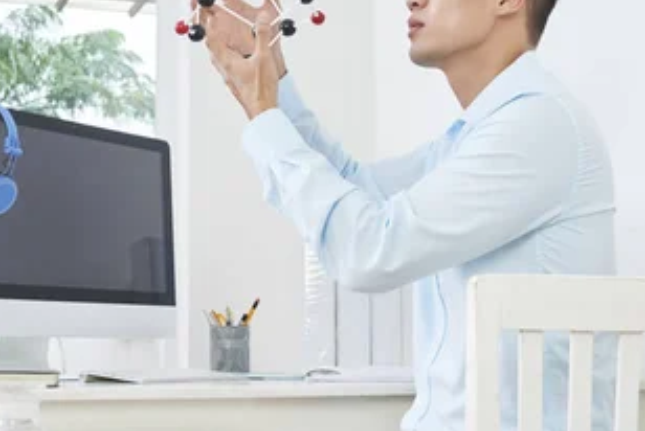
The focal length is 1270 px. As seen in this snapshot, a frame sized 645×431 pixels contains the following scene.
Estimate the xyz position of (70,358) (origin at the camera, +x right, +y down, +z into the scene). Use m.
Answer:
(-0.63, 0.36, 3.16)

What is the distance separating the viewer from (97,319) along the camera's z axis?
7.55 ft

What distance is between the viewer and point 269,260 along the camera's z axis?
313 cm

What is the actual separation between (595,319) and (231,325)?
4.33ft

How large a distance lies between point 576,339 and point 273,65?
68 centimetres

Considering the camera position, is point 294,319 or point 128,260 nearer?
point 128,260

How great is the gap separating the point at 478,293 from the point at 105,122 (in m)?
2.17

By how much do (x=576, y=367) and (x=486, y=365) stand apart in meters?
0.10

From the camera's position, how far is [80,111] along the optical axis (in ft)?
10.7

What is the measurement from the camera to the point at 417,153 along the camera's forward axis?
236 cm

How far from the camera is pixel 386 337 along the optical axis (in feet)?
8.51

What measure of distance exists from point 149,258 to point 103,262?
132mm

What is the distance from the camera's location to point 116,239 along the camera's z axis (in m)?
2.40

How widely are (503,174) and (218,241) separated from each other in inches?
59.5

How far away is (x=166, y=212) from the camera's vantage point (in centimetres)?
253

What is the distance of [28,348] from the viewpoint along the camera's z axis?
228 cm

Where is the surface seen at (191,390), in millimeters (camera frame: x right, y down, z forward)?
(-190, 254, 1830)

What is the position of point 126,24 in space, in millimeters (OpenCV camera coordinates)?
(-518, -506, 3351)

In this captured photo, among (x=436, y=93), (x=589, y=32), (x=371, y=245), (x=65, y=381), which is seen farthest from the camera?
(x=436, y=93)

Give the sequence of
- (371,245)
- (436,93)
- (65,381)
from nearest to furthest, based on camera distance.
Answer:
1. (371,245)
2. (65,381)
3. (436,93)

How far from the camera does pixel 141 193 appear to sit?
2.49 meters

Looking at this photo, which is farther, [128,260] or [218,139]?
[218,139]

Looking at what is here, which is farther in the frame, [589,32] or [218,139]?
[218,139]
